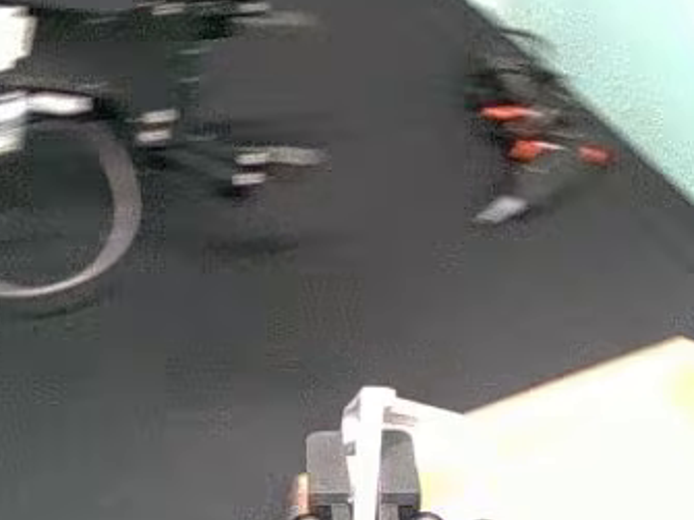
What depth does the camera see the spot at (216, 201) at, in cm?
45.5
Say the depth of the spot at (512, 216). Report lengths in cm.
49.3
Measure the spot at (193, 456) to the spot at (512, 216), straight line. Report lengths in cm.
24.5
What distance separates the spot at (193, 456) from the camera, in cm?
34.5
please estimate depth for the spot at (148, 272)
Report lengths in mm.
410
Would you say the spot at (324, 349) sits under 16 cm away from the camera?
No
